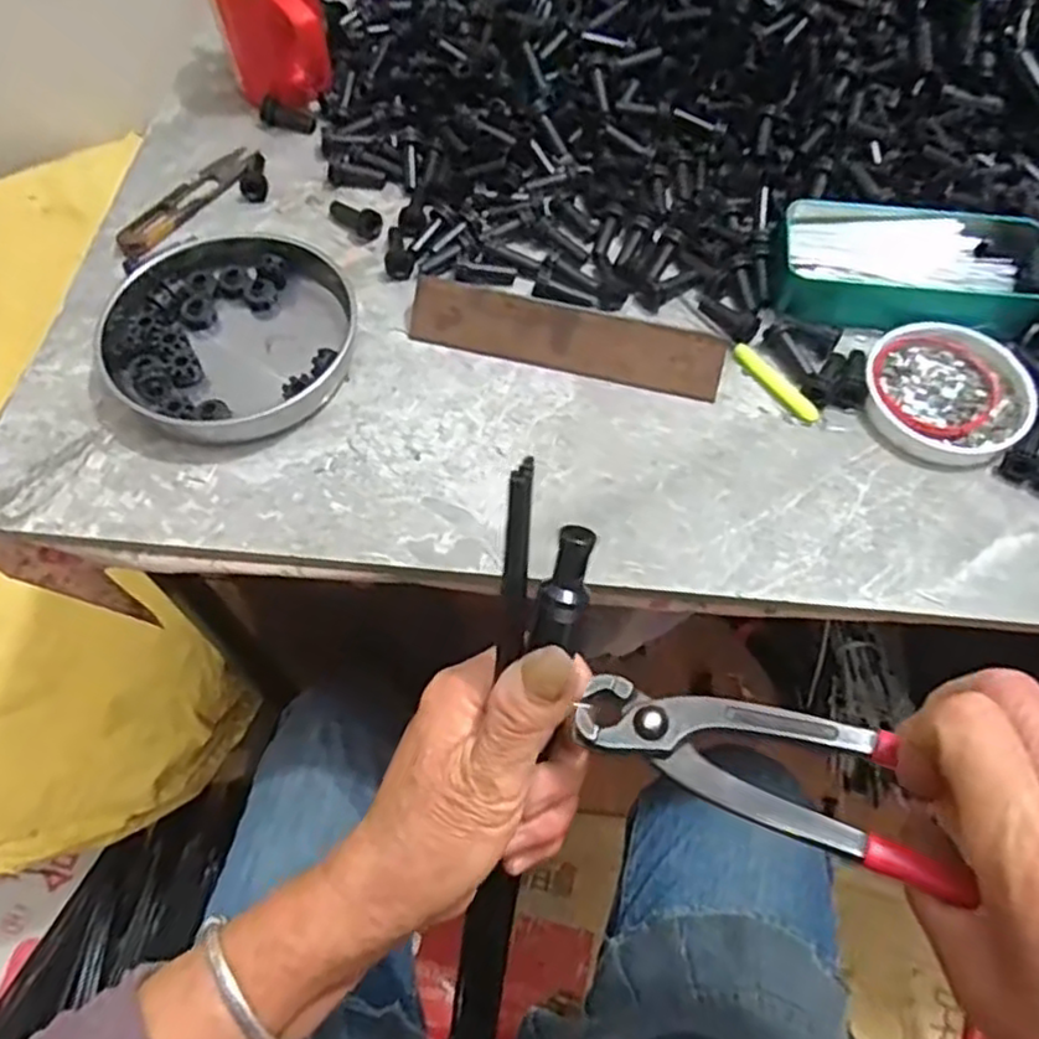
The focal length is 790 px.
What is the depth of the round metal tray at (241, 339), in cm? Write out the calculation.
Endpoints: (95, 339), (354, 339)
True size ≈ 15.0 cm
Size in the image = 354 − 95 = 259 px
Depth = focal length × true size ÷ size in the image = 790 × 15.0 ÷ 259 = 45.8 cm
